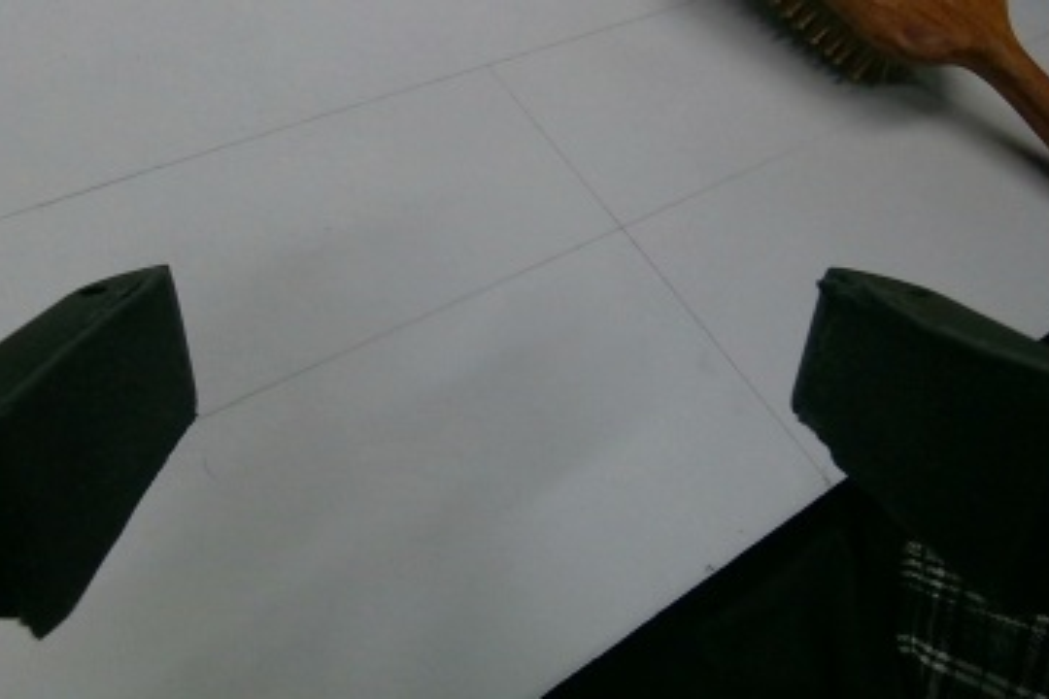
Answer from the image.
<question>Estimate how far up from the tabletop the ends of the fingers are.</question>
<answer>About 3.2 inches</answer>
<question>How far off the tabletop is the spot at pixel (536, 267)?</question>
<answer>About 0.0 inches</answer>
